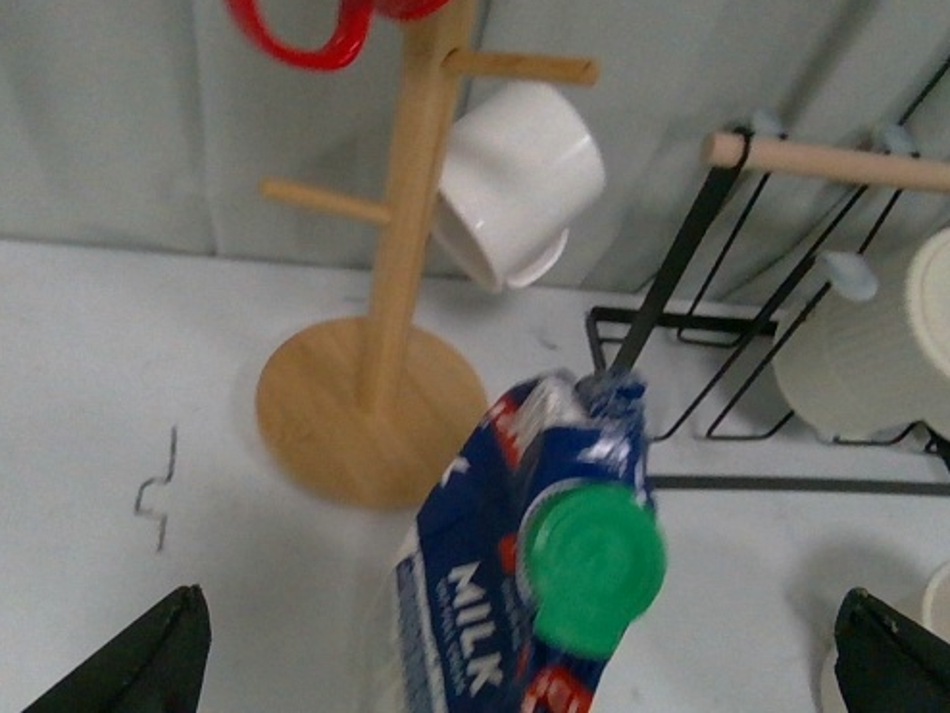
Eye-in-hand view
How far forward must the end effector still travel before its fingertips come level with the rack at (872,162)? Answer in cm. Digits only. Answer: 27.2
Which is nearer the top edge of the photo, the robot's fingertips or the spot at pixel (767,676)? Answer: the robot's fingertips
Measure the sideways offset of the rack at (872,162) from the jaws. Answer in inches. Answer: 7.2 to the right
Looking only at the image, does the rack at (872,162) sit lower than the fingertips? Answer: no
